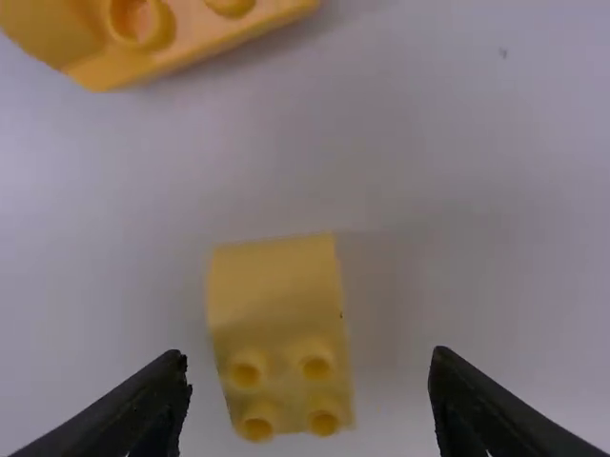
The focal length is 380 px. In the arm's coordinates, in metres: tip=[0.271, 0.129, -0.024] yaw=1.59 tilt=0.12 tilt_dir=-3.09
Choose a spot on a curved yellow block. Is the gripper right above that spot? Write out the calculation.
Curved yellow block: pixel (277, 296)
Where the gripper would land: (308, 369)
Gap right in the picture ≈ -0.007 m
Gap up in the picture ≈ 0.024 m
Picture right, in the arm's axes = (cos(yaw), sin(yaw)) = (cos(1.59), sin(1.59)) = (-0.019, 1.000)
Picture up, in the arm's axes = (-sin(yaw), cos(yaw)) = (-1.000, -0.019)
Move = gap right × picture right + gap up × picture up = -0.007 × (-0.019, 1.000) + 0.024 × (-1.000, -0.019) = (-0.024, -0.007) m
Goal = tip + move = (0.271, 0.129) + (-0.024, -0.007) = (0.247, 0.122) m
Length of the move = √((-0.024)² + (-0.007)²) = 0.025 m
Lined up (within 0.02 m)? 0.025 ≥ 0.02, so no
